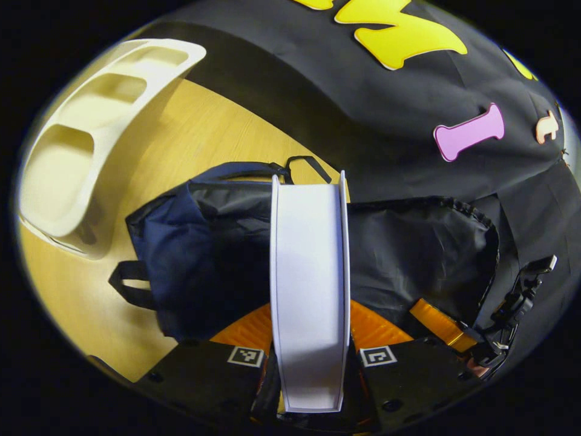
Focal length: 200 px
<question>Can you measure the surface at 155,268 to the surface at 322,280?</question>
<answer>Approximately 7.4 inches</answer>
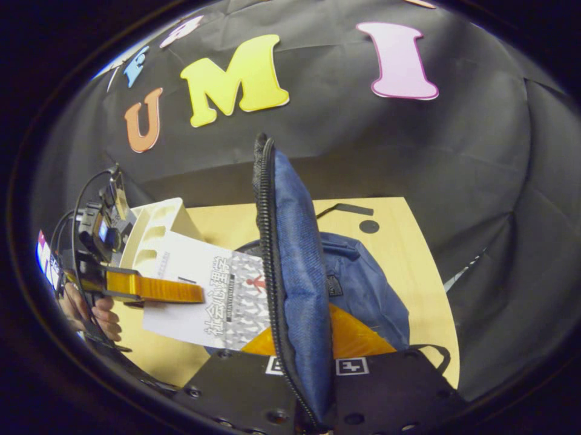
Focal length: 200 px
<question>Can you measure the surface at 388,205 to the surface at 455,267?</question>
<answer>Approximately 20.5 inches</answer>
